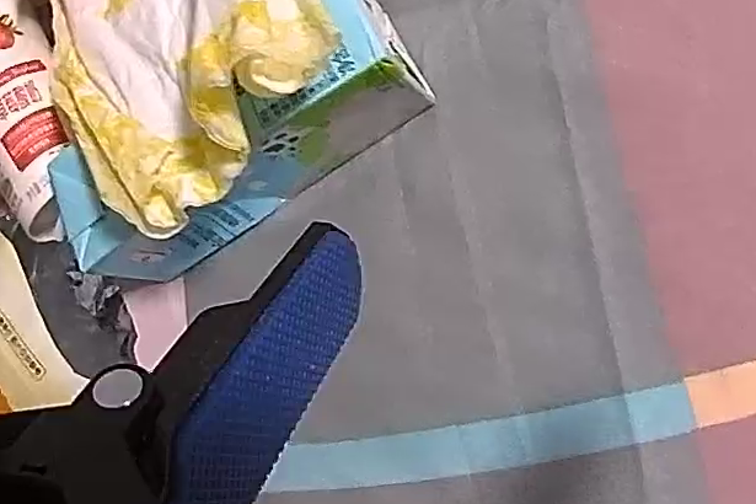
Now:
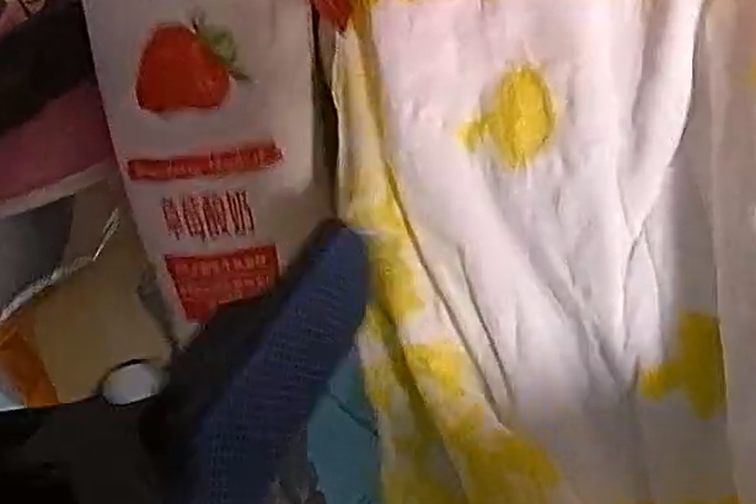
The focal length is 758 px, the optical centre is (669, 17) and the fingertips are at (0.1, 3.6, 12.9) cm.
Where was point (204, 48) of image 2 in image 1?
out of view
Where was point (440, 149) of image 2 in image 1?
[93, 22]
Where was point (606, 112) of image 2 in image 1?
out of view
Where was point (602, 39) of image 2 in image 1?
out of view
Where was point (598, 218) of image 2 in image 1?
[155, 11]
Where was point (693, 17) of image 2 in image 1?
out of view
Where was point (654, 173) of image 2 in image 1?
out of view
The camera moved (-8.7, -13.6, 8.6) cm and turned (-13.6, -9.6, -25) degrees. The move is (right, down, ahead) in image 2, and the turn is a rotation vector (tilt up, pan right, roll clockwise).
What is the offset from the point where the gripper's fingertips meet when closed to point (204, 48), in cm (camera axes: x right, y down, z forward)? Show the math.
Same point in image 1: out of view, so can't triangulate
Depth by eye ~ 11.5 cm
Right of the camera ~ -8.2 cm
Down from the camera ~ 0.5 cm
From the fingertips = (right, down, depth) - fingertips = (-8.2, 0.5, 11.5) - (0.1, 3.6, 12.9) = (-8.3, -3.1, -1.4) cm
If I closed now, would that point be between the fingertips? no
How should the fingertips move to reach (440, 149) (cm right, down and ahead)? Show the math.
Same point in image 1: (93, 22)
Lens distortion: too large to triangulate
Depth by eye ~ 11.6 cm
Right of the camera ~ -3.7 cm
Down from the camera ~ 2.1 cm
From the fingertips = (right, down, depth) - fingertips = (-3.7, 2.1, 11.6) - (0.1, 3.6, 12.9) = (-3.8, -1.5, -1.3) cm
If I closed now, would that point be between the fingertips? no
